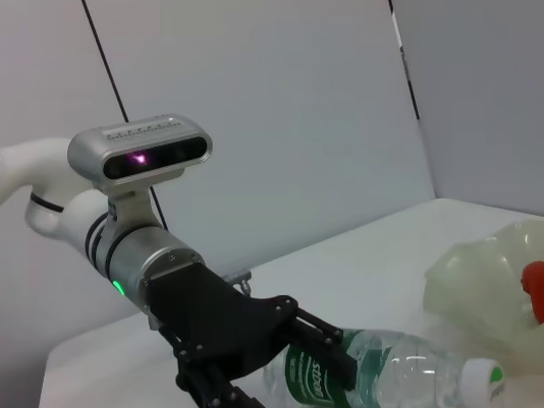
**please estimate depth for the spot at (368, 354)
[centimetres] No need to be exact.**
The depth is 42 cm.

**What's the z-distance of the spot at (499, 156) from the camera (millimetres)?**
Approximately 773 mm.

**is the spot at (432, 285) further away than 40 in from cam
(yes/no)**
no

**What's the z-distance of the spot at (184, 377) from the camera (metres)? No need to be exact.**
The camera is 0.37 m from the spot at (184, 377).

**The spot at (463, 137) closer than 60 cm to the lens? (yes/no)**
no

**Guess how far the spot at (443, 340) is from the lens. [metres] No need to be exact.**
It's about 0.52 m away.

